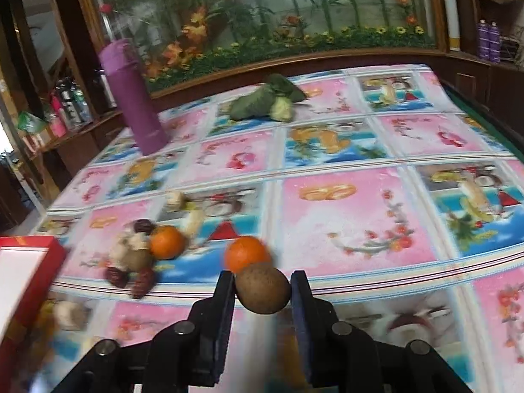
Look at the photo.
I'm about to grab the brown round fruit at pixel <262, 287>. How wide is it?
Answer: Approx. 2.4 cm
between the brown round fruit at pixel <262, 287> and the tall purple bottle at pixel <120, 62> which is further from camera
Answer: The tall purple bottle
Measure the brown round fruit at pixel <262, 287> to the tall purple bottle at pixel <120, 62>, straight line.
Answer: Approx. 43.4 cm
